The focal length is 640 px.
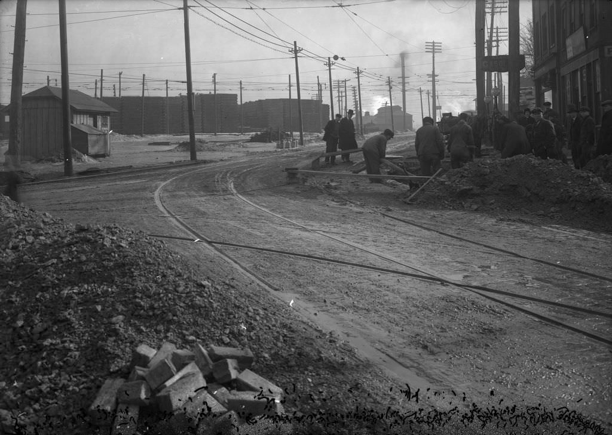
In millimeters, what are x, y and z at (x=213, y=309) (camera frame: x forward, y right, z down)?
(5047, -736, 729)

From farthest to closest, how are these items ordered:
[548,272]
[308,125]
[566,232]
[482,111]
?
1. [308,125]
2. [482,111]
3. [566,232]
4. [548,272]

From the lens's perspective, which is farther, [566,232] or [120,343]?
[566,232]

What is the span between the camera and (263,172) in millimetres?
19500

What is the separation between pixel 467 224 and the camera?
10.5 metres

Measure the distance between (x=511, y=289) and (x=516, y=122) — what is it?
984 centimetres

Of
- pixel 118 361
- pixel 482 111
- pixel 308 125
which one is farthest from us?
pixel 308 125

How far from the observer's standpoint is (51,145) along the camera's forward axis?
30.1 m

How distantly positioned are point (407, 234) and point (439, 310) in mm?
3833

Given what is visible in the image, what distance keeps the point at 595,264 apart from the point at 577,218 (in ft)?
10.9

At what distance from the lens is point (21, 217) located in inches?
304

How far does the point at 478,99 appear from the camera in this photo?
83.9 ft

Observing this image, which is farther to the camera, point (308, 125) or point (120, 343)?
point (308, 125)

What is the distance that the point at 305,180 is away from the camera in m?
16.2

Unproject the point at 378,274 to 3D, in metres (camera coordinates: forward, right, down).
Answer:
(7.14, 0.81, 0.64)

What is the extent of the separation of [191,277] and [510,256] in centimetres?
436

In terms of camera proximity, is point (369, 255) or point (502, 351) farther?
point (369, 255)

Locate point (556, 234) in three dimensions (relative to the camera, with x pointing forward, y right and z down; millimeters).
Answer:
(9508, 3732, 250)

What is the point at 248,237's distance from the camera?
9.20 m

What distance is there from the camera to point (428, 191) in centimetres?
1300

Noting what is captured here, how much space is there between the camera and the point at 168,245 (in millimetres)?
8242

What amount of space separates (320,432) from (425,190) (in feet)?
32.1

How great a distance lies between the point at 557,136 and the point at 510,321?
11.1 metres
